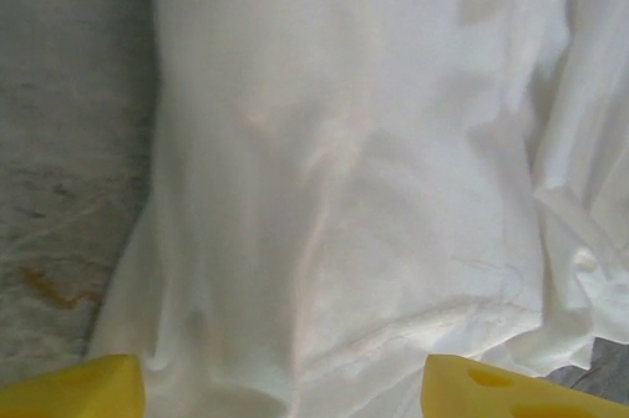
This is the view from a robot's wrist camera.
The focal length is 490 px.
Q: TCP to the white cloth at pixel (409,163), side/vertical/depth components in millimeters?
A: 33 right / 25 up / 51 forward
